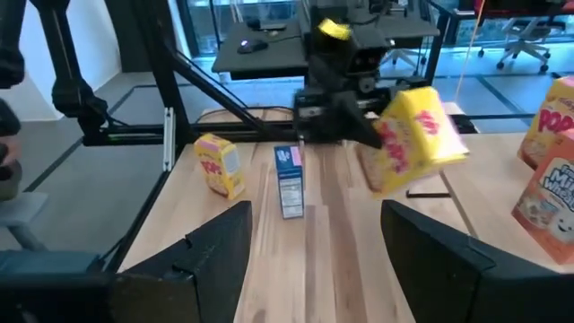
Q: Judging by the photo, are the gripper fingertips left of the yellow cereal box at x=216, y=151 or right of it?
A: Right.
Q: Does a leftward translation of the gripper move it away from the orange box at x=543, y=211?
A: Yes.
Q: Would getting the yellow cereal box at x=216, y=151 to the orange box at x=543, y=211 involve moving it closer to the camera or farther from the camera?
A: Closer.
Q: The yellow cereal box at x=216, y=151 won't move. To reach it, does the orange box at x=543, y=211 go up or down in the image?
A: Up.
